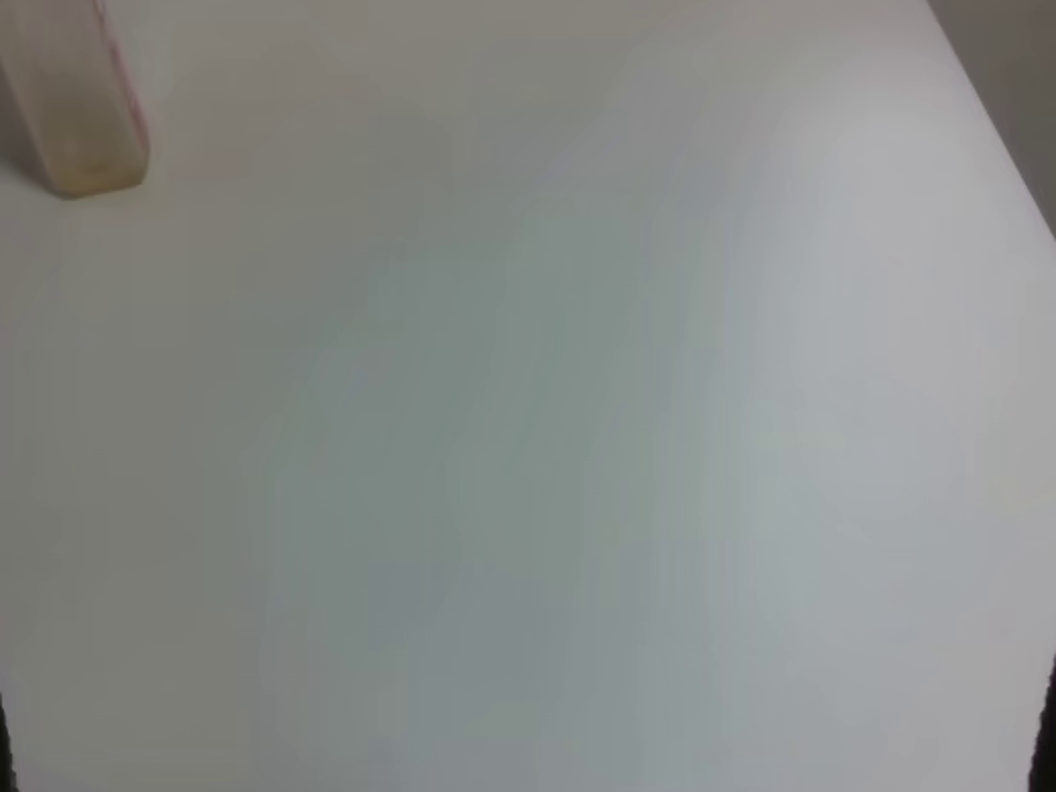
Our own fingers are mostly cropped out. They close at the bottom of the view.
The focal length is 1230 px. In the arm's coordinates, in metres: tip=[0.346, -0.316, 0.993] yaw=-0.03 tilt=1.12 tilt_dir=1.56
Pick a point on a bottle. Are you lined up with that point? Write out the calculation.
Bottle: at (61, 80)
Spot straight below the gripper: below the image
Gap right in the image ~ -0.161 m
Gap up in the image ~ 0.349 m
Image right, in the arm's axes = (cos(yaw), sin(yaw)) = (cos(-0.03), sin(-0.03)) = (1.000, -0.030)
Image up, in the arm's axes = (-sin(yaw), cos(yaw)) = (0.030, 1.000)
Move = gap right * image right + gap up * image up = -0.161 * (1.000, -0.030) + 0.349 * (0.030, 1.000) = (-0.151, 0.354) m
Target = tip + move = (0.346, -0.316) + (-0.151, 0.354) = (0.195, 0.038) m
Length of the move = sqrt((-0.151)**2 + 0.354**2) = 0.385 m
Lined up (within 0.02 m)? 0.385 >= 0.02, so no
